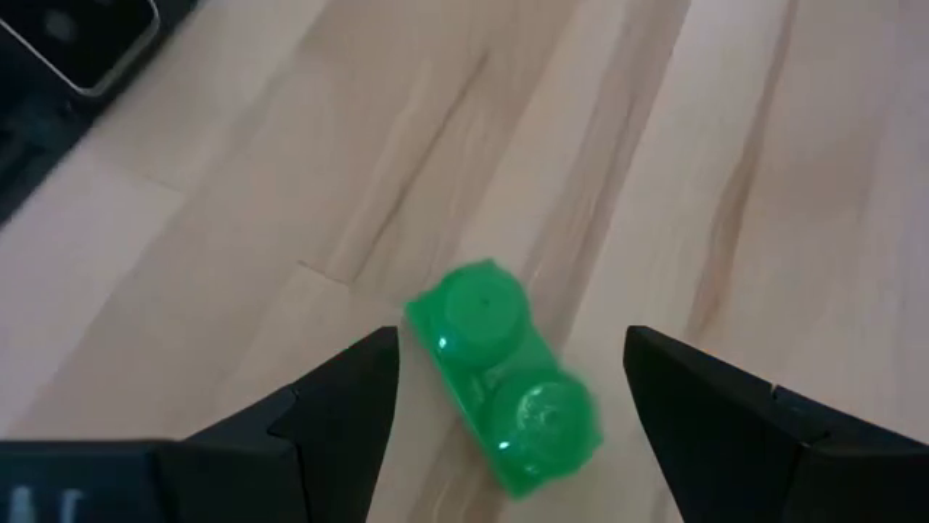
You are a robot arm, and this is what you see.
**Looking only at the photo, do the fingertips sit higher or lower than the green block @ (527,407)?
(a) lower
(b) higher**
(b)

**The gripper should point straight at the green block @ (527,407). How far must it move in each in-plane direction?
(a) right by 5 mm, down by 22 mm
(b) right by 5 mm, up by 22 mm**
(a)

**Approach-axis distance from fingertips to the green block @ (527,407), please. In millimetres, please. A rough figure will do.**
5 mm

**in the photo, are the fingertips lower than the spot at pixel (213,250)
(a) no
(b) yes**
(b)

